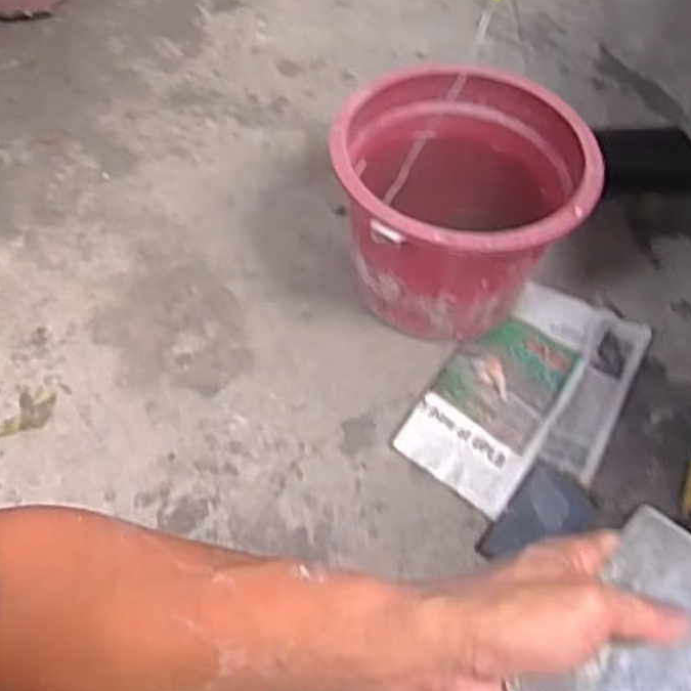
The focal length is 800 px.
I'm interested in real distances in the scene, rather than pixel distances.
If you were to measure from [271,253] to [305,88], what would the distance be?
0.326 metres

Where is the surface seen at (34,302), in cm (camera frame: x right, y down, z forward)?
(-37.1, -5.4, 92.7)

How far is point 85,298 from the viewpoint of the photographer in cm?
93.8

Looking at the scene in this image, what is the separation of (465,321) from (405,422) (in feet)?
0.424

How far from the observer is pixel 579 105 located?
1.214m

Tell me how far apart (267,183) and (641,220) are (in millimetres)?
490

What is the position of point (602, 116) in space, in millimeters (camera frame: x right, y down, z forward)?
(387, -352, 1195)

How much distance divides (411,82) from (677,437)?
47.2cm

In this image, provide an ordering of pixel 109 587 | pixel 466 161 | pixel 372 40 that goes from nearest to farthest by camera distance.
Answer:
pixel 109 587 → pixel 466 161 → pixel 372 40

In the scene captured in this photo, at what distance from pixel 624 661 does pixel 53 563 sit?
0.256 m

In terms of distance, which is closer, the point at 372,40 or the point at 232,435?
the point at 232,435

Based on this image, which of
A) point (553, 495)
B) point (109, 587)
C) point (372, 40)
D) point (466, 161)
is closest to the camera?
point (109, 587)

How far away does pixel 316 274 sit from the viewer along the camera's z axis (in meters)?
0.986

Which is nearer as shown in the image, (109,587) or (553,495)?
(109,587)

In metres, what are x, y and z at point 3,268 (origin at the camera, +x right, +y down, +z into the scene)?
(-0.420, -0.096, 0.946)

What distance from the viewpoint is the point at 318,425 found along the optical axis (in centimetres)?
88.5

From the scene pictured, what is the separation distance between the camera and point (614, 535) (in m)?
0.419

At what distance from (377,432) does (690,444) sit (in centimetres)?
32.0

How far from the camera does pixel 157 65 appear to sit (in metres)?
1.173

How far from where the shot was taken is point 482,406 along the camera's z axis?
900 mm

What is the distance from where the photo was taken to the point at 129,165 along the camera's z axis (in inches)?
41.65

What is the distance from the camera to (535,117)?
0.880 m

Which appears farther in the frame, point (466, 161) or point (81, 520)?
point (466, 161)
